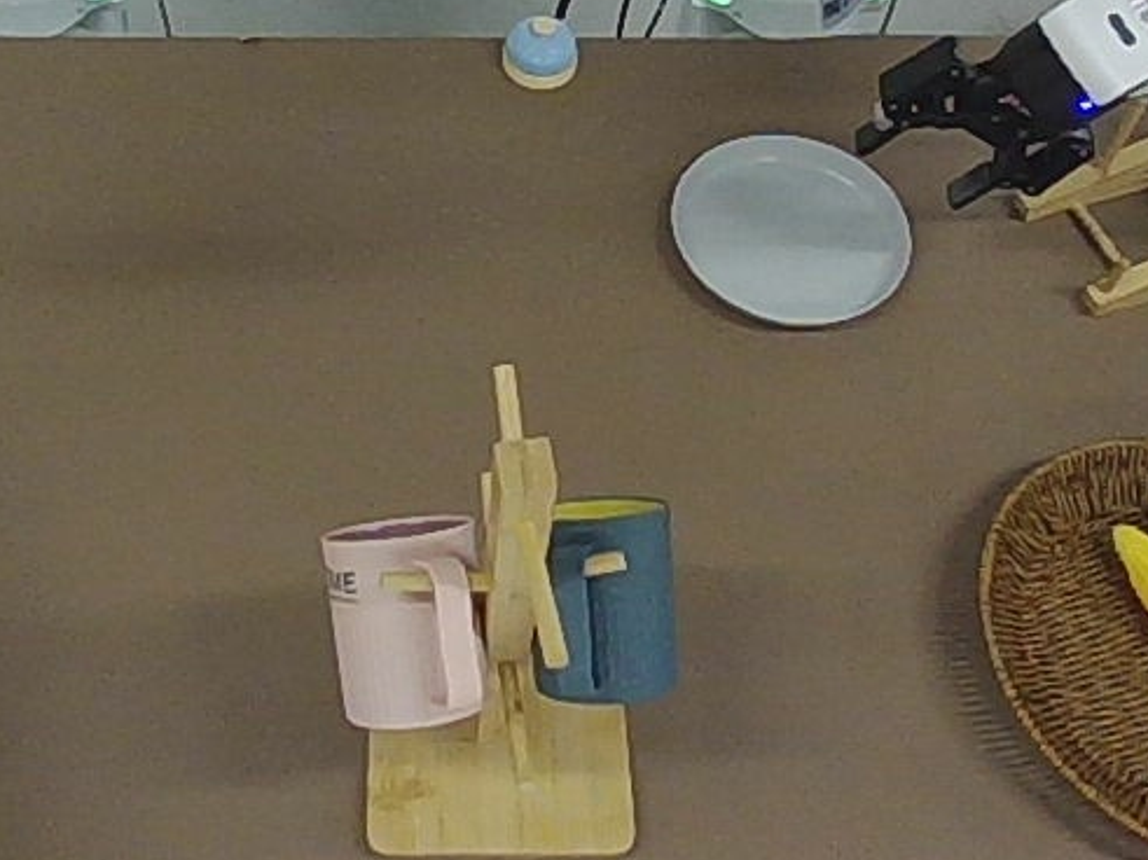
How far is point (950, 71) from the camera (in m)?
0.931
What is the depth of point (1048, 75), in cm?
90.6
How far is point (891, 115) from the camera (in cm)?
97.6
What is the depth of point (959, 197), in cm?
104.0
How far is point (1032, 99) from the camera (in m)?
0.919
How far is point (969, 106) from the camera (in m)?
0.958
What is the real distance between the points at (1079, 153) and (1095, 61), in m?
0.157
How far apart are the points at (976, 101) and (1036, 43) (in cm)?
5.5
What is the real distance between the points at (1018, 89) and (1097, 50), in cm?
8.7
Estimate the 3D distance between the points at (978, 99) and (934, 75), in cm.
3.9
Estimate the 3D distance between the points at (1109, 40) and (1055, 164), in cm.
16.5
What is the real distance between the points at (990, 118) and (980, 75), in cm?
2.9
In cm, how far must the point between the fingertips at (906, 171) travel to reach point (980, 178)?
5.3
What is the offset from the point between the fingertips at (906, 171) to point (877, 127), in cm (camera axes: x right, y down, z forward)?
-3.4, -2.7, -4.4
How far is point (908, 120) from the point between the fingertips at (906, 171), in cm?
7.0
